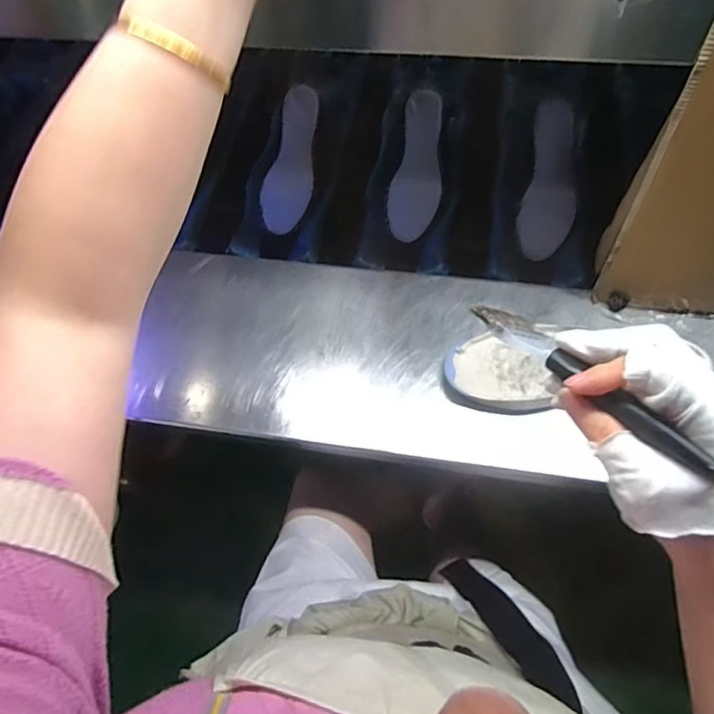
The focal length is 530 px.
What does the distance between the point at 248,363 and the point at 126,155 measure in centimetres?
44.3

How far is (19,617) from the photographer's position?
194 mm

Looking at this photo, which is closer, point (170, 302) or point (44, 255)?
point (44, 255)

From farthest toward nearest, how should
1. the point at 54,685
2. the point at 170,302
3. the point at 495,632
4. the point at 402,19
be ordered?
the point at 402,19 > the point at 170,302 > the point at 495,632 > the point at 54,685

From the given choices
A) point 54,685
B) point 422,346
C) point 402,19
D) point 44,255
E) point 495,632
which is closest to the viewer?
point 54,685

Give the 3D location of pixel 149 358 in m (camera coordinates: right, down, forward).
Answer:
(-0.262, -0.004, 0.698)

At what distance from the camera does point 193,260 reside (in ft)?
2.432

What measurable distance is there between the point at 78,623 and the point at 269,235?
665mm

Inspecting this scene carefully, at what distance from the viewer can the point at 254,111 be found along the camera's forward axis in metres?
0.923

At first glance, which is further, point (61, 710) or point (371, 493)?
point (371, 493)

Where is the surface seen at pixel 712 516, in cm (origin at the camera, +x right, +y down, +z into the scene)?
(17.5, 7.7, 25.9)

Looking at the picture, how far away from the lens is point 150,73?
245 mm

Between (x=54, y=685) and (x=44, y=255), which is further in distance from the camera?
(x=44, y=255)

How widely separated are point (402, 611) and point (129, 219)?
1.354 feet

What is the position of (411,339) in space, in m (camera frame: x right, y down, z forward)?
(0.070, -0.026, 0.657)

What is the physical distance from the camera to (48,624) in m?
0.203

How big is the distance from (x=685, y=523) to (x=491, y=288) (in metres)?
0.448

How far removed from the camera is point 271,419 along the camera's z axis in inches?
25.25

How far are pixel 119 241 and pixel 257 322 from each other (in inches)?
17.52

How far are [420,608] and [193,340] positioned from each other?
418 millimetres

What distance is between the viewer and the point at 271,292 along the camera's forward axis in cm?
71.3

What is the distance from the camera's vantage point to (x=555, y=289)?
67.1cm

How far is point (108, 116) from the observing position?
24.0 centimetres
